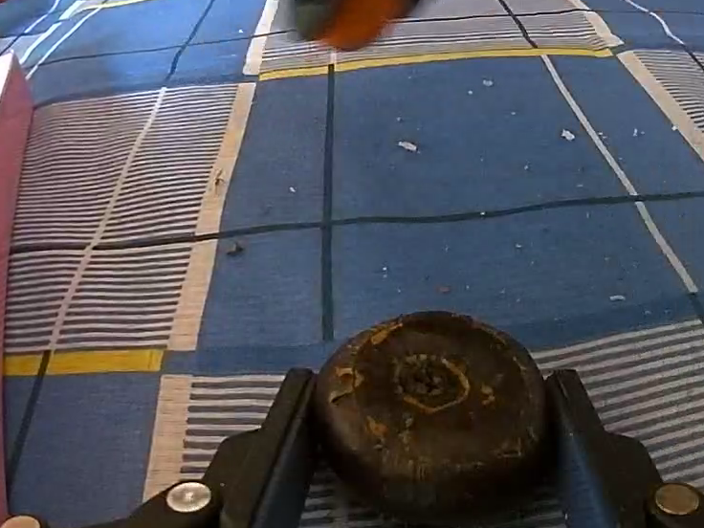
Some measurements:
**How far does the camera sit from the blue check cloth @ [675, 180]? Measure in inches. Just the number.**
7.3

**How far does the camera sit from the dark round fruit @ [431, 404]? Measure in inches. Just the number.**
3.9

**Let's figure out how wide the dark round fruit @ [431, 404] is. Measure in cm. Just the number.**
4.1

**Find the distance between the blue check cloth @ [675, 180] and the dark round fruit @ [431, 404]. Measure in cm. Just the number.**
12.9

